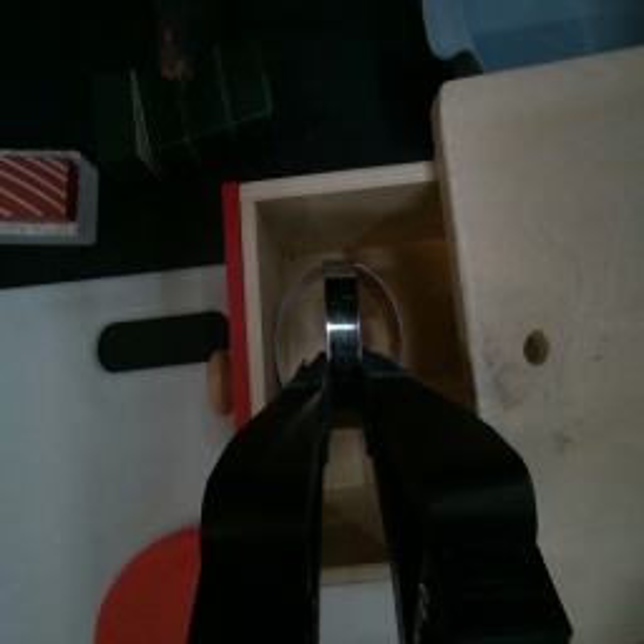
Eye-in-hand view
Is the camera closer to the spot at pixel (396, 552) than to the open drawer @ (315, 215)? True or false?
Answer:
True
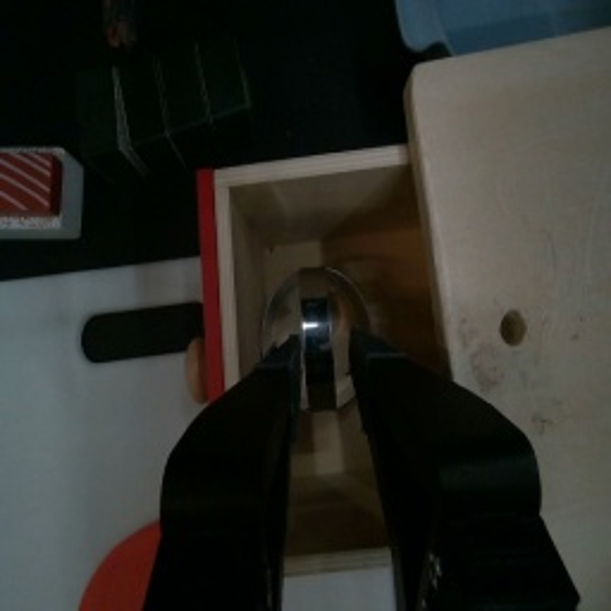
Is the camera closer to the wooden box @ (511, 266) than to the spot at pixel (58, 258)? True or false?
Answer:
True
